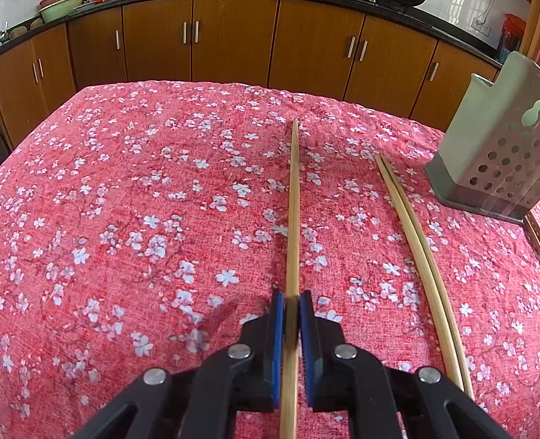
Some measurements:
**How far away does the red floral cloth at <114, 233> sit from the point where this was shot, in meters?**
Approximately 0.146 meters.

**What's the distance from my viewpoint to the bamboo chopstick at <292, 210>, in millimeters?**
Approximately 168 millimeters.

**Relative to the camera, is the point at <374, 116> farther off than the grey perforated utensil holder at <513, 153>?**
Yes.

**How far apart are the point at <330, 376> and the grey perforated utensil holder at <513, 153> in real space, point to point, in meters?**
Approximately 0.214 meters.

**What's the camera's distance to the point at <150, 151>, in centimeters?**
Approximately 20.1 centimeters.

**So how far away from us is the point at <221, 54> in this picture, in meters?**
Approximately 1.108 meters.

